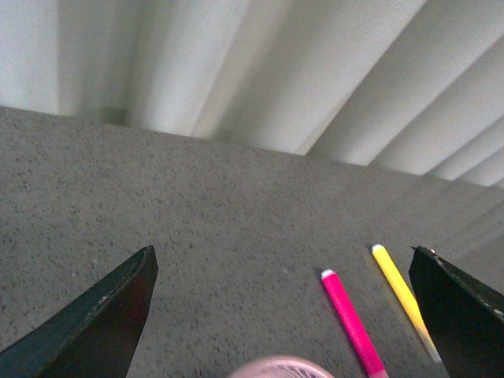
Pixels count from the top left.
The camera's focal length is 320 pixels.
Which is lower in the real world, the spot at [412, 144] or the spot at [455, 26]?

The spot at [412, 144].

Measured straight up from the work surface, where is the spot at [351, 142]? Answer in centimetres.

3.2 cm.

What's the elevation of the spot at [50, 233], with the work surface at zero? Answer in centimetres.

0.0 cm.

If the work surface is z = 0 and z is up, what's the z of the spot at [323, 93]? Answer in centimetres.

10.4 cm.

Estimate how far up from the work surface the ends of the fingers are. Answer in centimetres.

16.3 cm.

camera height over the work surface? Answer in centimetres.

23.8 cm.

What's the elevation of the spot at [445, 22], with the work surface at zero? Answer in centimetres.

22.3 cm.

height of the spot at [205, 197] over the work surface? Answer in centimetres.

0.0 cm.

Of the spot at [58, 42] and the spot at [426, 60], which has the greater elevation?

The spot at [426, 60].

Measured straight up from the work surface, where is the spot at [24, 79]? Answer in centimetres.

3.4 cm.

